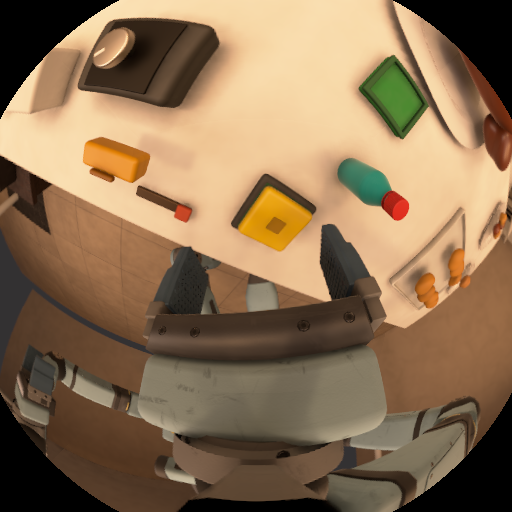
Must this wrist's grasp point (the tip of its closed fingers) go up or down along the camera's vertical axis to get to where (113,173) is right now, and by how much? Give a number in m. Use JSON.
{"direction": "up", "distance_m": 0.089}

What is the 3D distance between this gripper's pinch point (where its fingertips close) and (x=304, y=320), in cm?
7.7

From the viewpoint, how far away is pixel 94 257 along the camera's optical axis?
1368 millimetres

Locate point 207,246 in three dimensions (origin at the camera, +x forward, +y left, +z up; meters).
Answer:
(0.338, 0.096, 0.019)

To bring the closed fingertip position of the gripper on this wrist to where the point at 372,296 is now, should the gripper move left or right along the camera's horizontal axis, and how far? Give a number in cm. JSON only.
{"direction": "right", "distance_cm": 5.1}

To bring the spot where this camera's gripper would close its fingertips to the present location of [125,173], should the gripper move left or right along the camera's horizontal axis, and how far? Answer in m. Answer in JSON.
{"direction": "left", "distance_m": 0.140}

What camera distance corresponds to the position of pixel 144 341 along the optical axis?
316.1 cm

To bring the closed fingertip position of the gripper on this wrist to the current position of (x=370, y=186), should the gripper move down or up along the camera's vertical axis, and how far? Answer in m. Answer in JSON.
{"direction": "up", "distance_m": 0.083}

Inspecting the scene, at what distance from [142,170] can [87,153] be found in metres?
0.080

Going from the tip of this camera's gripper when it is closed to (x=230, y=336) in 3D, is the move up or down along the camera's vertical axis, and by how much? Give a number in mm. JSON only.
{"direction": "down", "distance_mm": 31}

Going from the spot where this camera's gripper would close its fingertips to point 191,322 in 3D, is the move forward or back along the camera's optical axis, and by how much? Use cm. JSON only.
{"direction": "back", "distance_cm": 6.3}

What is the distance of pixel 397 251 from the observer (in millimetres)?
362

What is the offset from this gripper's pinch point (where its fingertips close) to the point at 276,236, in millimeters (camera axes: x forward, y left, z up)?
(148, -31, 30)

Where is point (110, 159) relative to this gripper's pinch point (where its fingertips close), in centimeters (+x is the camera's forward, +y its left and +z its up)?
(-1.2, 15.6, 10.2)

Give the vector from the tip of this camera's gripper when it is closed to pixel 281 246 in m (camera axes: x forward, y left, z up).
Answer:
(0.163, -0.042, 0.015)

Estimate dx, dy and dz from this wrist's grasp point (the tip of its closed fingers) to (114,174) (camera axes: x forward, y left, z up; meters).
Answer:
(0.001, 0.157, 0.088)

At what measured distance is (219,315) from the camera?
6.9 centimetres

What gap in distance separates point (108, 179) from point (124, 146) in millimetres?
43

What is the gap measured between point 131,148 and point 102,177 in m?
0.046

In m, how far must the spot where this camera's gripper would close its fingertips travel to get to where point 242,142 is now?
0.179
